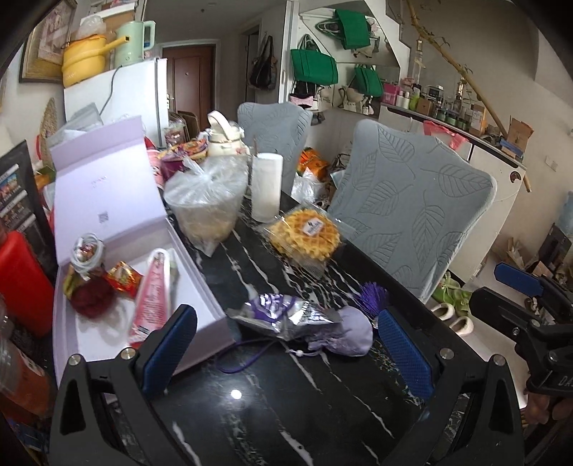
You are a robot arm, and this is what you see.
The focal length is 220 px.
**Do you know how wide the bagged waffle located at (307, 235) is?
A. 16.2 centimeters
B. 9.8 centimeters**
B

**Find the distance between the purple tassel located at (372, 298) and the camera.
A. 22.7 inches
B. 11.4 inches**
B

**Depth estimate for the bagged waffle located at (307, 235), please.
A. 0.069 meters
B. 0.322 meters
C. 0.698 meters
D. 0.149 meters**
B

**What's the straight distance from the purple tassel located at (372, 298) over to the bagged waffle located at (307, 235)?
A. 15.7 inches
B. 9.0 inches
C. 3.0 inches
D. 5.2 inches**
D

